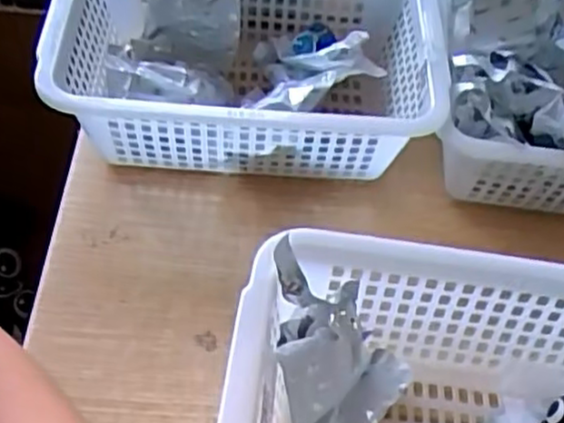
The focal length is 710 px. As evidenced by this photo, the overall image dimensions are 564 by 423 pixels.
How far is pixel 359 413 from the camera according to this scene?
1.327ft

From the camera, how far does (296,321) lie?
39.7 centimetres

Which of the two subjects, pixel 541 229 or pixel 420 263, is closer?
pixel 420 263

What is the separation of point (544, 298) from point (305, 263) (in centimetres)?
13.7

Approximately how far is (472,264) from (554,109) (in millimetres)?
142

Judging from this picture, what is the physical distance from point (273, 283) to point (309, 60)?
24.3cm

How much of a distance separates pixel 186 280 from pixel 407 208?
0.183 meters

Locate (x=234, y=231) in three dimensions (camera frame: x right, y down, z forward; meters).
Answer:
(-0.033, 0.015, 0.504)

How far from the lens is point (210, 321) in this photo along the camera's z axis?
0.451 meters

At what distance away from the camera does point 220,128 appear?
462 millimetres

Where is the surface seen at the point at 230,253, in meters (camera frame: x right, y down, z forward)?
(-0.036, 0.030, 0.490)

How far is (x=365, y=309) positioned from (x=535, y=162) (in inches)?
5.99

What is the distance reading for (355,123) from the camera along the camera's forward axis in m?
0.451

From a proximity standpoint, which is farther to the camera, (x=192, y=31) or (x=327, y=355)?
(x=192, y=31)

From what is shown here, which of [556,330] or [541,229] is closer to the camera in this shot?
[556,330]

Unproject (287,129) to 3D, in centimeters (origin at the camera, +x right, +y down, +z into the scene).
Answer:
(0.4, -5.1, 45.8)

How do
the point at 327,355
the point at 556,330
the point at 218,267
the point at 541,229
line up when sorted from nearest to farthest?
the point at 327,355 < the point at 556,330 < the point at 218,267 < the point at 541,229

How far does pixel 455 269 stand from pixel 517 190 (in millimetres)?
147

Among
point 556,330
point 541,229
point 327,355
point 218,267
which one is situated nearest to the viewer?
point 327,355

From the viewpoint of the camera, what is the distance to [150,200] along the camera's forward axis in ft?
1.724

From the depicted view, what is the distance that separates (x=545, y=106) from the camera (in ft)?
1.513

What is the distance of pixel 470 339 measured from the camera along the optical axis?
1.391 feet

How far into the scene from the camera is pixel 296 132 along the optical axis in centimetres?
45.9
